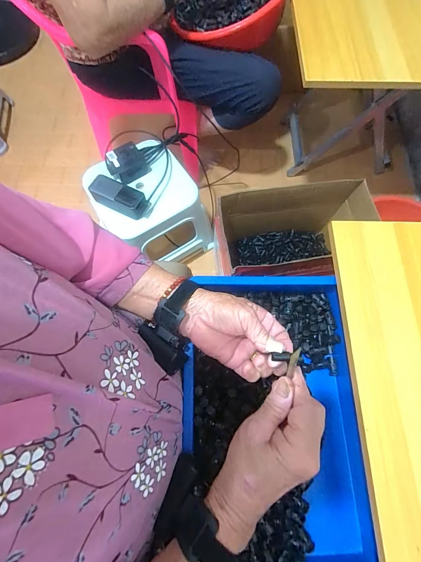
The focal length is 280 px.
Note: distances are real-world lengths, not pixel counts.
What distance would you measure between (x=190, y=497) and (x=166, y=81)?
0.808m

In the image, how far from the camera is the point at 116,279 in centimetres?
33.4

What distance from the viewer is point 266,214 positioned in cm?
79.8

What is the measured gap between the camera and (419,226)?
1.384 ft

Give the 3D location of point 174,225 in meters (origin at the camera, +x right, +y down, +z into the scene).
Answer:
(-0.095, -0.150, 0.734)

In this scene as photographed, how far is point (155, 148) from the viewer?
743mm

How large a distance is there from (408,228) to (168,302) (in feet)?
1.237

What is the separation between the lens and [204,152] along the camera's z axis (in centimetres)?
105.7

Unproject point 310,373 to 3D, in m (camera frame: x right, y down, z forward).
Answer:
(0.153, 0.139, 0.432)

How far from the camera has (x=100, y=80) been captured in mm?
688

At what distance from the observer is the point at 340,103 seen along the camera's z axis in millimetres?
1118

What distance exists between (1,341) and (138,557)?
0.830 feet

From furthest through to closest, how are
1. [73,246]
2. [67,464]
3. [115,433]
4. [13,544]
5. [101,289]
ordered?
[101,289], [73,246], [115,433], [67,464], [13,544]

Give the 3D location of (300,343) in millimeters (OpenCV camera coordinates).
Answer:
(137, 93, 427)

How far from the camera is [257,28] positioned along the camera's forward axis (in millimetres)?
628

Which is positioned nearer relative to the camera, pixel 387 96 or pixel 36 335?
pixel 36 335

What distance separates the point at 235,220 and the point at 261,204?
9.5 centimetres

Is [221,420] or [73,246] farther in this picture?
[221,420]

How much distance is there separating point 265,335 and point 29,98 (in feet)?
5.281

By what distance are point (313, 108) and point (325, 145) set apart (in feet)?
1.264

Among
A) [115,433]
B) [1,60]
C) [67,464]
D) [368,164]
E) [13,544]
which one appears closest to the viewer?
[13,544]

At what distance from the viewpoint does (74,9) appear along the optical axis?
1.533ft

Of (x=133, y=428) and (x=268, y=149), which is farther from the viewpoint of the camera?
(x=268, y=149)
